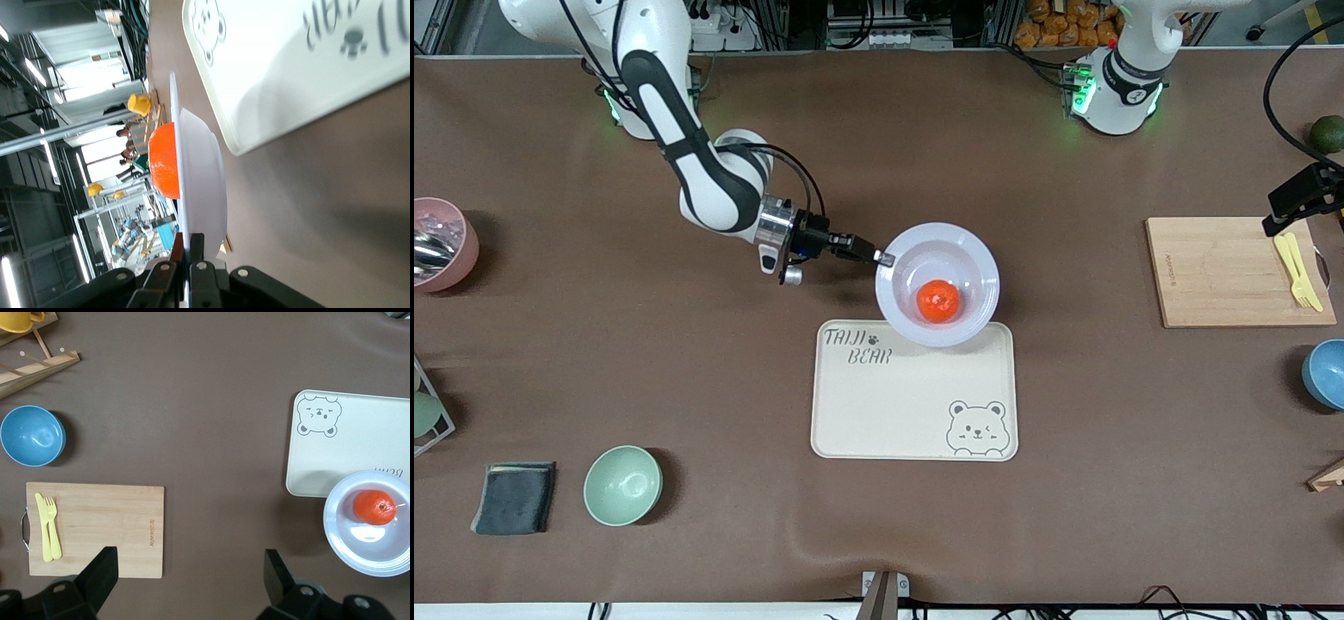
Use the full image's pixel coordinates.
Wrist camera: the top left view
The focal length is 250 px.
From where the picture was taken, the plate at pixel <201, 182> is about 16.9 cm away.
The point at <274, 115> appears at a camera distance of 28.6 cm.
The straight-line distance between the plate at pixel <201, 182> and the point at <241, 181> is 29.6 cm.
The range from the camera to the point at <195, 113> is 59.3 cm.
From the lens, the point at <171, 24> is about 55.2 cm away.
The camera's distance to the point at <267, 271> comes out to 48.5 cm.
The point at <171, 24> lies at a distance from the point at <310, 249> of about 52.0 cm.
